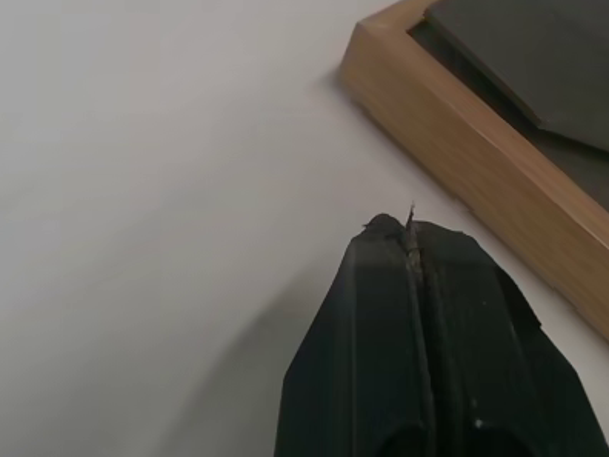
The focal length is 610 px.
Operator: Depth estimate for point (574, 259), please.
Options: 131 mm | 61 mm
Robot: 131 mm
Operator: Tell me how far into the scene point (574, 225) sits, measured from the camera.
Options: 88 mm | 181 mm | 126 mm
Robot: 126 mm
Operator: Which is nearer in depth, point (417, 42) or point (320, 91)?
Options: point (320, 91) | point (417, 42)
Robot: point (417, 42)
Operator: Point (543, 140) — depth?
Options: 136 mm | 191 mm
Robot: 136 mm
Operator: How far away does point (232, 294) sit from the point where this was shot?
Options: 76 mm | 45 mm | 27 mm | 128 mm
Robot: 128 mm
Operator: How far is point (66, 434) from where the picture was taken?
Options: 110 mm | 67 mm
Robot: 110 mm
